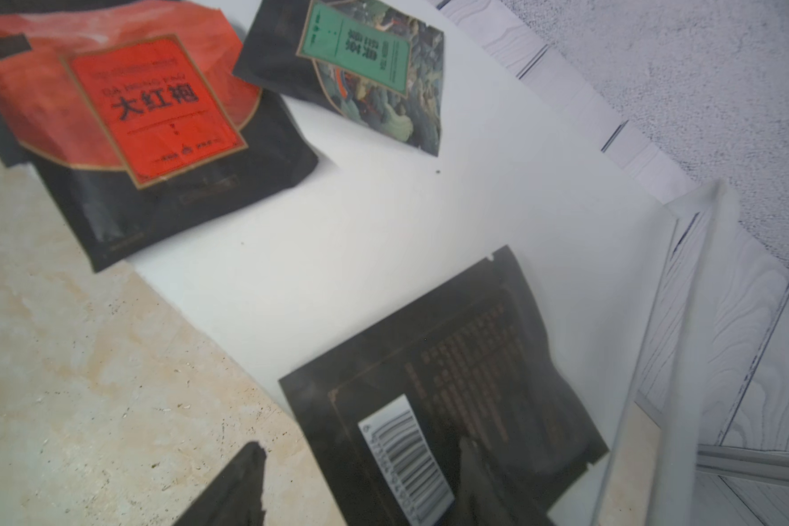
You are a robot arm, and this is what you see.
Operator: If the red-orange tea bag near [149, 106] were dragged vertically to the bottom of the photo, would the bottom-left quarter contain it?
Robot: yes
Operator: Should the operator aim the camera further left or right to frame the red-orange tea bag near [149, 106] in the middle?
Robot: left
